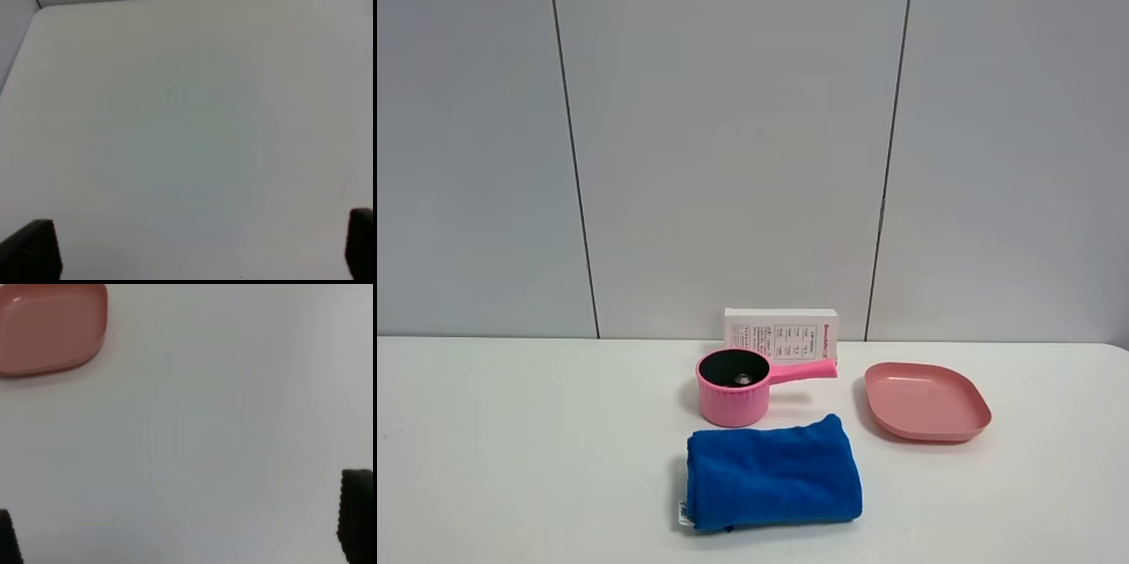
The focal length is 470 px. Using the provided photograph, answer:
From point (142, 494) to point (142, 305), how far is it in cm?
24.3

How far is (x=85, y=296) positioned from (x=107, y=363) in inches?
4.58

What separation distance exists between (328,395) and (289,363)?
0.053 m

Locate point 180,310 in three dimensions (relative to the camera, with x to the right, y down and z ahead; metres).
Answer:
(-0.006, -0.128, 0.530)

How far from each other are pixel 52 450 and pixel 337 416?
0.257 meters

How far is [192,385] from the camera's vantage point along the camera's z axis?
461mm

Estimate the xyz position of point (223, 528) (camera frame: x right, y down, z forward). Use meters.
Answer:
(0.029, 0.081, 0.369)

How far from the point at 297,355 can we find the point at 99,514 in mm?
255

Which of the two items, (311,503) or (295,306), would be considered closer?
(311,503)

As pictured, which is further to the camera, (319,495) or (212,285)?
(212,285)

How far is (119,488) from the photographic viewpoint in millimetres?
392

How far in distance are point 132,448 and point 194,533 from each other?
96 mm

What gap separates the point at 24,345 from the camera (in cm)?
49.9

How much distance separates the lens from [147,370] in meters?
0.474

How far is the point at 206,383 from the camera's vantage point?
46.2 centimetres

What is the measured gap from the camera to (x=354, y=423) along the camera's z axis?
1.415ft

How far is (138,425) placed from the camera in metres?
0.431

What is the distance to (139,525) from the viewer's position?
1.218 ft

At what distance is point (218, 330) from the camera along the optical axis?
0.509m

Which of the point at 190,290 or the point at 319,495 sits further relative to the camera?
the point at 190,290

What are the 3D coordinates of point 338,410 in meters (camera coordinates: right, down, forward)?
(0.140, -0.013, 0.441)
